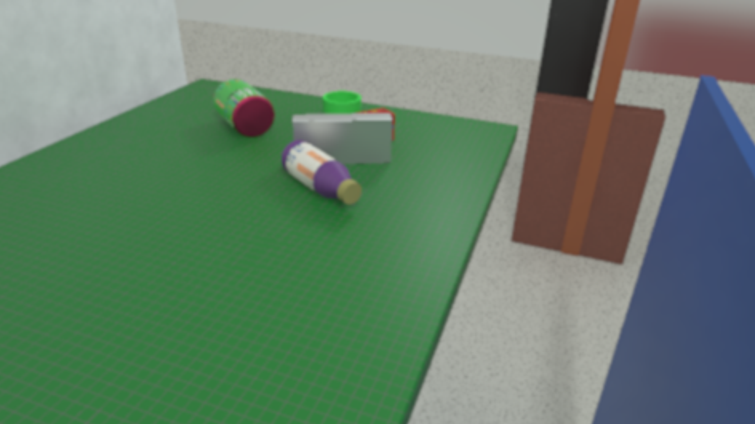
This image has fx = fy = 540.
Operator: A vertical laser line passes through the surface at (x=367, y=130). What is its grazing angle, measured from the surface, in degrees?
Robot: 0 degrees
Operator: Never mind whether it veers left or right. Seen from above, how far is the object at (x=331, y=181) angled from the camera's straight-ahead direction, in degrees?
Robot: 39 degrees
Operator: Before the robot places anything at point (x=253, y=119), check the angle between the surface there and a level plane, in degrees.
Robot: 90 degrees
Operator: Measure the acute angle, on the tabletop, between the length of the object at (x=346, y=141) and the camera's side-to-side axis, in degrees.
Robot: 6 degrees
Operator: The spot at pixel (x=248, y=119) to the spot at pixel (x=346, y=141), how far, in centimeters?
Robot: 19 cm
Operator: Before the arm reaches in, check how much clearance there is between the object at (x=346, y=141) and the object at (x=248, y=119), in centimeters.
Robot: 11 cm
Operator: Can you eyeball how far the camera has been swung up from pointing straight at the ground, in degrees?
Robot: 59 degrees
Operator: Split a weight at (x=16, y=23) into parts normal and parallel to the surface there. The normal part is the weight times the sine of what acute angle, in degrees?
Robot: 0 degrees
